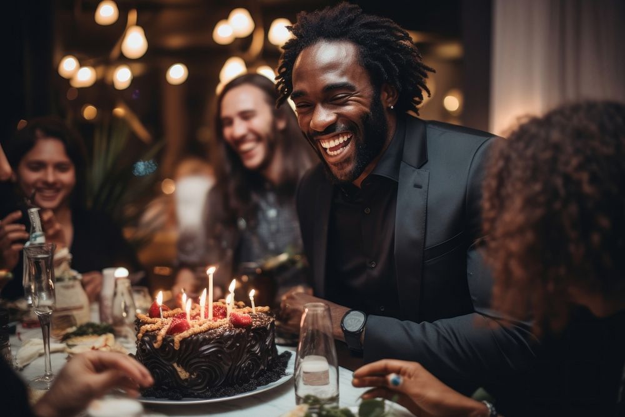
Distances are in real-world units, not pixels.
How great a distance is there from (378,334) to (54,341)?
1.42m

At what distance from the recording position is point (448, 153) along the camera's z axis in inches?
87.2

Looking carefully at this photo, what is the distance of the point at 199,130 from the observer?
9.74 metres

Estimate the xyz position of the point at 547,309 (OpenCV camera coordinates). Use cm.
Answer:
(54, 23, 127)

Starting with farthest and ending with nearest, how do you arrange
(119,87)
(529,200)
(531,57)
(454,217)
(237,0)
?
(237,0), (119,87), (531,57), (454,217), (529,200)

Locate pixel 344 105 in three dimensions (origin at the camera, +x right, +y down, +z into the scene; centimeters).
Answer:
(12, -40, 219)

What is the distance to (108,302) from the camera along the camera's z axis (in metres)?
2.49

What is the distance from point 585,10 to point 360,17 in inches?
95.3

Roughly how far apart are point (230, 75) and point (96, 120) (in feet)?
8.92

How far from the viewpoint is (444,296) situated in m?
2.16

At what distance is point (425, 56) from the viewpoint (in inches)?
291

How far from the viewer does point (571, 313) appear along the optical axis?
72.2 inches

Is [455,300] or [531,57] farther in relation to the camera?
[531,57]

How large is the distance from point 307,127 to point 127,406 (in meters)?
1.35

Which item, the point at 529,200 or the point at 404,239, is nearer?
the point at 529,200

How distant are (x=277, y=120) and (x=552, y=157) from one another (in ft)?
9.88

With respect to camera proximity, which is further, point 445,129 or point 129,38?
point 129,38

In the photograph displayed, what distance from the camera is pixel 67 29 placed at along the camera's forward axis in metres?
7.86

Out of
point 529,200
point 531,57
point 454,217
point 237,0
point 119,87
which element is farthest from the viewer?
point 237,0

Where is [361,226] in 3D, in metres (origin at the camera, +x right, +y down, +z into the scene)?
(0.22, 0.08, 2.48)

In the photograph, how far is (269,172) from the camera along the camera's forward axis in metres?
4.03

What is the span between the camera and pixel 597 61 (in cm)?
389

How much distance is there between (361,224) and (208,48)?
7687mm
